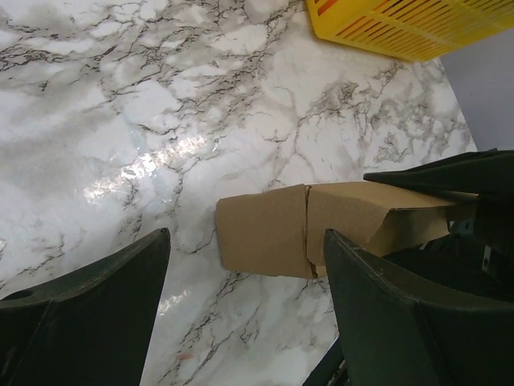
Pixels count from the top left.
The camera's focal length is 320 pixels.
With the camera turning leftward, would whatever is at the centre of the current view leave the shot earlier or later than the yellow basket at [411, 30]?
Later
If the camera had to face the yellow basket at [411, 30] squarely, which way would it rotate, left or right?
Right
